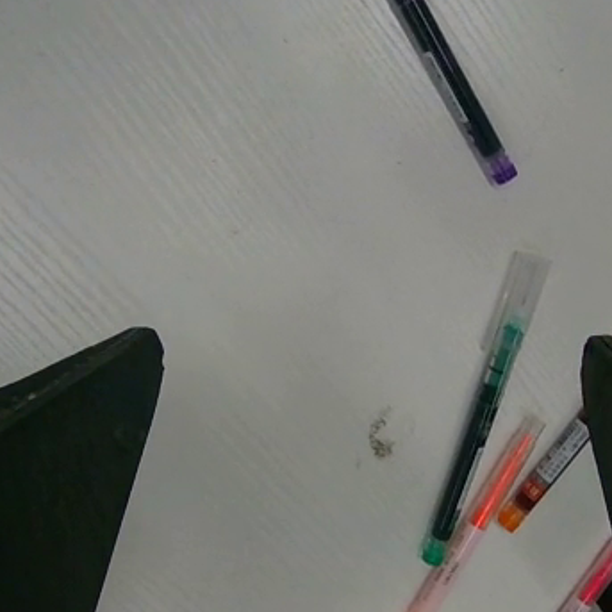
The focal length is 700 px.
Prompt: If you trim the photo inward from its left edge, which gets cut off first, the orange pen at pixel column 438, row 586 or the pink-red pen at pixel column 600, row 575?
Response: the orange pen

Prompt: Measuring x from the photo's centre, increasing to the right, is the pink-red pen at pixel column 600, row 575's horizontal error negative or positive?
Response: positive

